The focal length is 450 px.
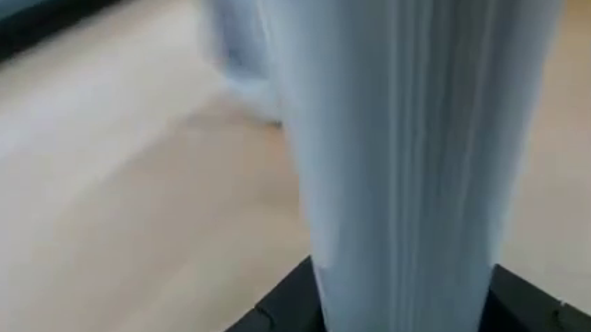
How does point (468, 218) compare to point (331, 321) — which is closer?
point (468, 218)

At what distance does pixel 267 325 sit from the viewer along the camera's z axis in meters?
0.07

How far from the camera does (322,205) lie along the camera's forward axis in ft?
0.19

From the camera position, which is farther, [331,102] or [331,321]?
[331,321]

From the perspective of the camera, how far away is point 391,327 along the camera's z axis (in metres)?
0.06

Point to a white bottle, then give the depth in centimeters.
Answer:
(421, 151), 4.8 centimeters

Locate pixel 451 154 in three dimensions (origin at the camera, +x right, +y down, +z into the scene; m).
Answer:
(0.017, -0.001, 0.049)

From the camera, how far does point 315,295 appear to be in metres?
0.08

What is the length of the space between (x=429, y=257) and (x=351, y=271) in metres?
0.01

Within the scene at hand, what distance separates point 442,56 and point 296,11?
0.59 inches

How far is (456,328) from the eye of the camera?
0.07 meters

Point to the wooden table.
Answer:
(80, 250)

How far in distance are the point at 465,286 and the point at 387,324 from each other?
1.2 centimetres

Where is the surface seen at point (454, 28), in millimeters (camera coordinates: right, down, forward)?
(15, -13, 41)

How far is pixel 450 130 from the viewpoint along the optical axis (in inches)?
1.85

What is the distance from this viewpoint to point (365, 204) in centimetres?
5.4

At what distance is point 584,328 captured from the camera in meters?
0.06
